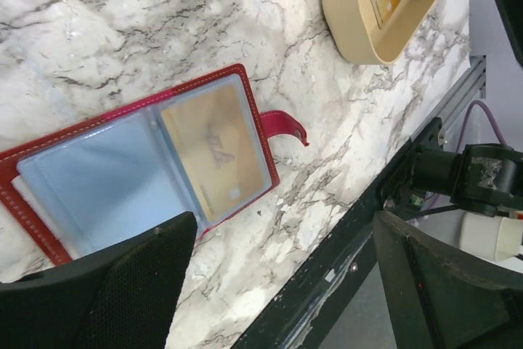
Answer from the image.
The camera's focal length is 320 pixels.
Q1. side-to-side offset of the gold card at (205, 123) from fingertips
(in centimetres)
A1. Left by 5.5 cm.

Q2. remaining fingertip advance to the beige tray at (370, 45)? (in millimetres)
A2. 181 mm.

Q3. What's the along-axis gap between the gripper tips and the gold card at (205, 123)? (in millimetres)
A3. 81 mm.

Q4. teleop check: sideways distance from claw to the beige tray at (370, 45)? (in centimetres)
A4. Right by 7.0 cm.

